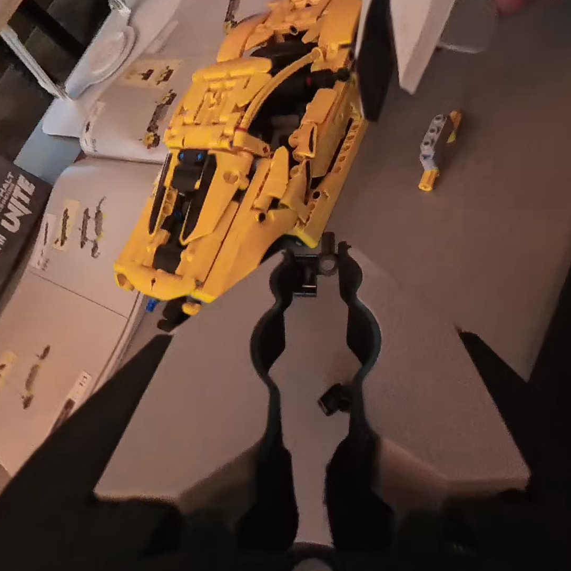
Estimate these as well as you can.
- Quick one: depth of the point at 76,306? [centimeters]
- 36.9 centimeters from the camera.
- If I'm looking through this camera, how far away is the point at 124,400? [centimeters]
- Roughly 8.1 centimeters.
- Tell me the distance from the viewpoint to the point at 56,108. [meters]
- The camera is 0.575 meters from the point at 56,108.
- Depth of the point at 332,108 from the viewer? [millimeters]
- Somewhere near 246 millimeters.
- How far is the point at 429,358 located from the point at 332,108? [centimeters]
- About 19.9 centimeters.
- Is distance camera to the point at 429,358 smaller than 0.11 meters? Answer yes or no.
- Yes.
